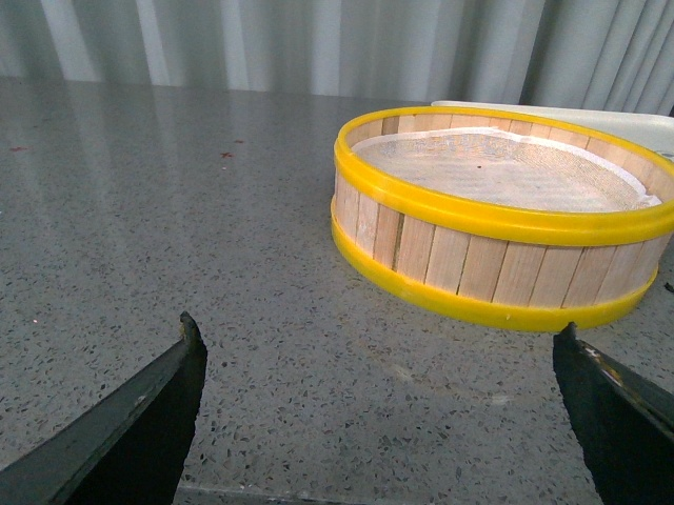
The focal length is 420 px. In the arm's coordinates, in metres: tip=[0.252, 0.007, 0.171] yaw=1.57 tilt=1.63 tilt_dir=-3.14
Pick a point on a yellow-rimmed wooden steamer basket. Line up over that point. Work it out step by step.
Yellow-rimmed wooden steamer basket: pixel (478, 262)
Going straight down, the gripper lands: below the picture
Offset right in the picture ~ 0.062 m
Offset up in the picture ~ 0.105 m
Picture right, in the arm's axes = (cos(yaw), sin(yaw)) = (cos(1.57), sin(1.57)) = (0.001, 1.000)
Picture up, in the arm's axes = (-sin(yaw), cos(yaw)) = (-1.000, 0.001)
Move = offset right * picture right + offset up * picture up = 0.062 * (0.001, 1.000) + 0.105 * (-1.000, 0.001) = (-0.105, 0.062) m
Goal = tip + move = (0.252, 0.007) + (-0.105, 0.062) = (0.147, 0.069) m
Distance to move = sqrt((-0.105)**2 + 0.062**2) = 0.122 m
Lined up before moving (within 0.02 m)? 0.122 >= 0.02, so no
